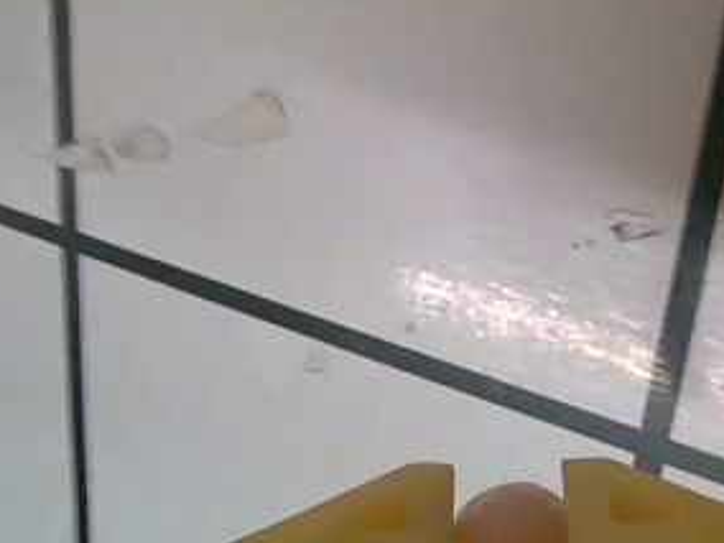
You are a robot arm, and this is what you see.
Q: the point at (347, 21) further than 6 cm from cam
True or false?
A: True
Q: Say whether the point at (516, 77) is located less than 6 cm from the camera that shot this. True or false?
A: False
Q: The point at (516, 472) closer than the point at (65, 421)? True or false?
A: True
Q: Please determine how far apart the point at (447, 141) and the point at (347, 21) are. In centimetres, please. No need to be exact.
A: 2
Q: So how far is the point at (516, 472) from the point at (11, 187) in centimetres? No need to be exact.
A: 10
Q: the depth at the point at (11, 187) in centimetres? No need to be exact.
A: 18
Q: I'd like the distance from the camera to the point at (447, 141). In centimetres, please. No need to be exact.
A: 13
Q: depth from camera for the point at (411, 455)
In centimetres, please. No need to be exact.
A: 16
